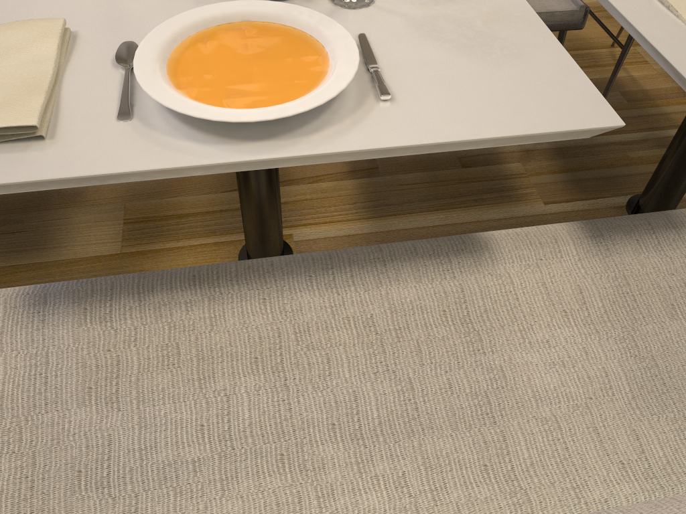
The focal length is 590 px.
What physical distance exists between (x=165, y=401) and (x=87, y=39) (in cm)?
57

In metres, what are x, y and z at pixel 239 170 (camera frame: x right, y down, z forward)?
(-0.14, -0.08, 0.79)

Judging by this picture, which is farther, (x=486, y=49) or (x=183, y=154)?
(x=486, y=49)

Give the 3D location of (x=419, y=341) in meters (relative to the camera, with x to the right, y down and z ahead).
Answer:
(0.12, 0.17, 0.90)

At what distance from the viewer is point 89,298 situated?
2.93ft

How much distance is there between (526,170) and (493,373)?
1.16 m

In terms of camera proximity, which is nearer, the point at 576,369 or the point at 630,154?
the point at 576,369

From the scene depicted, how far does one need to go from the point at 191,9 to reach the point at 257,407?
0.66 meters

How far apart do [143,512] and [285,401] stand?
226 mm

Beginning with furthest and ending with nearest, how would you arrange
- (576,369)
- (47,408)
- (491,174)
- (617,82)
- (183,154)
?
(617,82)
(491,174)
(576,369)
(47,408)
(183,154)

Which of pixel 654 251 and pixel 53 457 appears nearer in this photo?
pixel 53 457

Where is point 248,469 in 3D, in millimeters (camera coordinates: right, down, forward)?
(-127, 318, 795)

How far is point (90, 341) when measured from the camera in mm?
862

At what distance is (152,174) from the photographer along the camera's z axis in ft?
2.46

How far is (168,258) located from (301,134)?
949 millimetres

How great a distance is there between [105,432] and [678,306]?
890 mm

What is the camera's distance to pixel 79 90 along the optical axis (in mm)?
838

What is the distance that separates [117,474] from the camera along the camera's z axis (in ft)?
2.56

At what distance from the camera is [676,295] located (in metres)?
0.97

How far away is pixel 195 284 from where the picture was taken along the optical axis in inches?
36.1

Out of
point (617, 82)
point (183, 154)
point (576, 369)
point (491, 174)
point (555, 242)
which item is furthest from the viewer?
point (617, 82)

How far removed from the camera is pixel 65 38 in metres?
0.91

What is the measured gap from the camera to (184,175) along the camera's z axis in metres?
0.77
